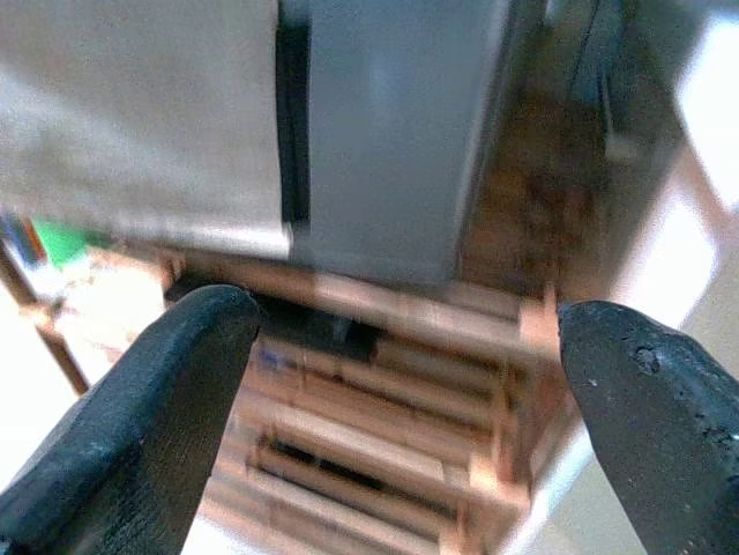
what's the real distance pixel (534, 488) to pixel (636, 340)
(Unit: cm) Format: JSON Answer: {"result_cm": 34.9}
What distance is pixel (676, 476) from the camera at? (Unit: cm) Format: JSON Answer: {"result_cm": 6.6}
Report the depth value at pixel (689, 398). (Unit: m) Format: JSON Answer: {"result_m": 0.062}
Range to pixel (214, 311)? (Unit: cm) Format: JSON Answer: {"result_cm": 8.1}
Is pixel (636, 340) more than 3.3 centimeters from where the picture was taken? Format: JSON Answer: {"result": true}
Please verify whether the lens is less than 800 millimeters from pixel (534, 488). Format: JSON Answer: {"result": true}
